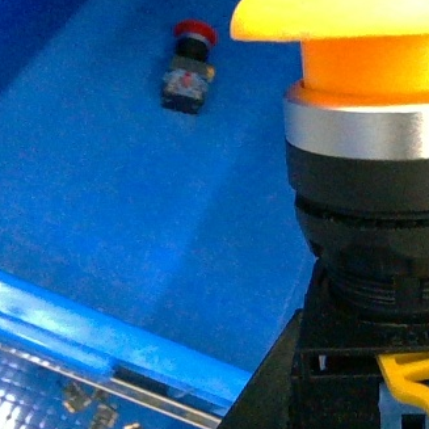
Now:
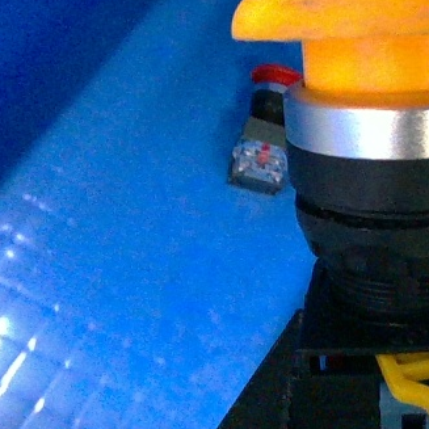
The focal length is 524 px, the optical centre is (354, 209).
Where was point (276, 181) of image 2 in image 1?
[197, 96]
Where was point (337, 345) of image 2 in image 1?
on the gripper
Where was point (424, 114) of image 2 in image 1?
moved
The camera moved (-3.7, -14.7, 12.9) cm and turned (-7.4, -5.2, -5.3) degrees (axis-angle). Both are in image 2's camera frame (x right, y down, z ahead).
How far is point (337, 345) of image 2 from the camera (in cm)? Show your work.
In image 1: it moves with the camera, so can't triangulate
Depth by eye ≈ 7.1 cm
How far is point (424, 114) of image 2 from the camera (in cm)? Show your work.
In image 1: it moved, so can't triangulate
Depth by eye ≈ 6.1 cm
